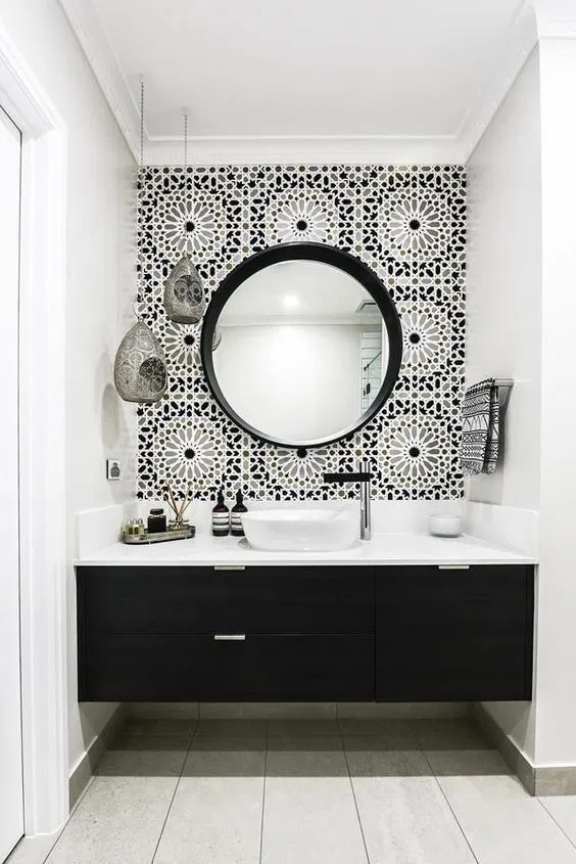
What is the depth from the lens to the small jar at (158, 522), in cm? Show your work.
Edge pixels: (156, 507), (156, 533)
True span across the view ~ 10.5 cm
Span in the image = 533 - 507 = 26 px
Focal length ~ 640 px
Depth = focal length * true span / span in the image = 640 * 10.5 / 26 = 258.5 cm
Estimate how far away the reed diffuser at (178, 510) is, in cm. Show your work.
Edge pixels: (169, 485), (169, 528)
True span across the view ~ 19.0 cm
Span in the image = 528 - 485 = 43 px
Depth = focal length * true span / span in the image = 640 * 19.0 / 43 = 282.8 cm
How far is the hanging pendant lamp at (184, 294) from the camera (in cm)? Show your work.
Edge pixels: (184, 256), (184, 324)
True span across the view ~ 28.4 cm
Span in the image = 324 - 256 = 68 px
Depth = focal length * true span / span in the image = 640 * 28.4 / 68 = 267.3 cm
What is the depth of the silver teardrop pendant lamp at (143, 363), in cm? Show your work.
Edge pixels: (140, 321), (140, 404)
True span across the view ~ 32.1 cm
Span in the image = 404 - 321 = 83 px
Depth = focal length * true span / span in the image = 640 * 32.1 / 83 = 247.5 cm
